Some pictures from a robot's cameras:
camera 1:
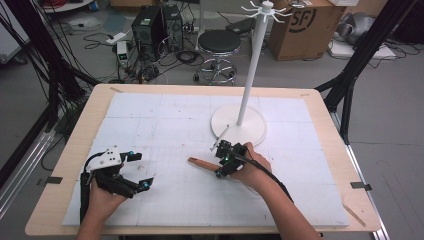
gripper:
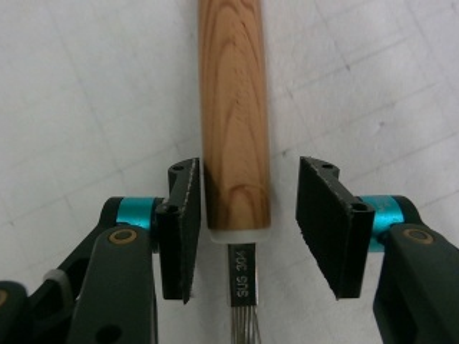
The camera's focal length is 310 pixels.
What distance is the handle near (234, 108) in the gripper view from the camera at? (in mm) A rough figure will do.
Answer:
98 mm
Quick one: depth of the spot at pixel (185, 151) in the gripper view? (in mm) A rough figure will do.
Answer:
113 mm
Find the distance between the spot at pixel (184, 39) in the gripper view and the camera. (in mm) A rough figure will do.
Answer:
115 mm
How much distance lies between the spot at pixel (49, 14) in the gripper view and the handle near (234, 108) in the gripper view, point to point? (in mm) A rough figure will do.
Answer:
83 mm
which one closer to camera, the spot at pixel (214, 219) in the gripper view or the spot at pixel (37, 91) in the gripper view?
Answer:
the spot at pixel (214, 219) in the gripper view
